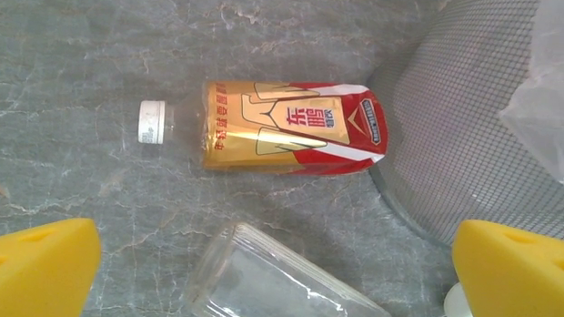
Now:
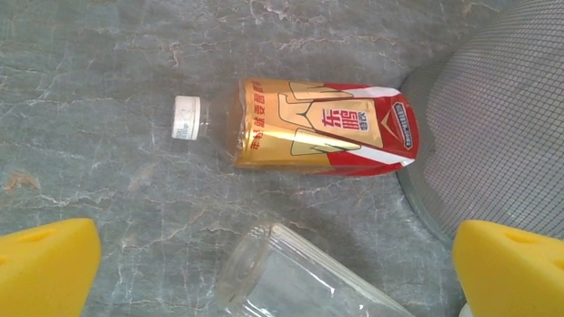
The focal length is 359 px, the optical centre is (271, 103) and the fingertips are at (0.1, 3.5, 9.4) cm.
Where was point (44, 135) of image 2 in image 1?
[13, 145]
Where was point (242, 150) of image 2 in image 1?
[206, 151]
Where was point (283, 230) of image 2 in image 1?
[248, 229]
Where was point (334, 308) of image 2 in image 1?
[311, 308]
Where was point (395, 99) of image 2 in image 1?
[363, 96]
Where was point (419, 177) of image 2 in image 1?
[390, 169]
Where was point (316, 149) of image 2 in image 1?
[281, 148]
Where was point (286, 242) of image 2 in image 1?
[257, 243]
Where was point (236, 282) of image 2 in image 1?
[202, 283]
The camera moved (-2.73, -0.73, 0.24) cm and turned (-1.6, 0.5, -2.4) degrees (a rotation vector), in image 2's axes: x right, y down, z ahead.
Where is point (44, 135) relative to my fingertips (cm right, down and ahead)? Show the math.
In image 1: (13, 145)
Lens distortion: small
Without the rotation = (13, 145) rotated by (1.6, -0.5, 2.4) degrees = (8, 124)
Shift in x = 8 - 44 = -36 px
Pixels from centre = 8 - 271 = -263 px
Depth = (focal length * move right - pixels from centre * move ahead) / shift = (359 * (-2.73) - (-263) * 0.24) / (-36) = (-980.07 - (-63.12)) / (-36) = -916.95 / (-36) = 25.5 cm
Right of the camera ≈ -16.3 cm
Down from the camera ≈ 2.3 cm
Offset = (right, down, depth) - fingertips = (-16.3, 2.3, 25.5) - (0.1, 3.5, 9.4) = (-16.4, -1.2, 16.1) cm
Between the fingers? no
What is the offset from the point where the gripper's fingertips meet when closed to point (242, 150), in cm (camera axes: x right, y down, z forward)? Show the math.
In image 1: (206, 151)
Lens distortion: small
Without the rotation = (206, 151) rotated by (1.6, -0.5, 2.4) degrees = (201, 138)
Shift in x = 201 - 242 = -41 px
Pixels from centre = 201 - 271 = -70 px
Depth = (focal length * move right - pixels from centre * move ahead) / shift = (359 * (-2.73) - (-70) * 0.24) / (-41) = (-980.07 - (-16.8)) / (-41) = -963.27 / (-41) = 23.5 cm
Right of the camera = (x - centre x) * depth / focal length = (242 - 271) * 23.5 / 359 = -1.9 cm
Down from the camera = (y - centre y) * depth / focal length = (150 - 103) * 23.5 / 359 = 3.1 cm
Offset = (right, down, depth) - fingertips = (-1.9, 3.1, 23.5) - (0.1, 3.5, 9.4) = (-2.0, -0.4, 14.1) cm
Between the fingers? no
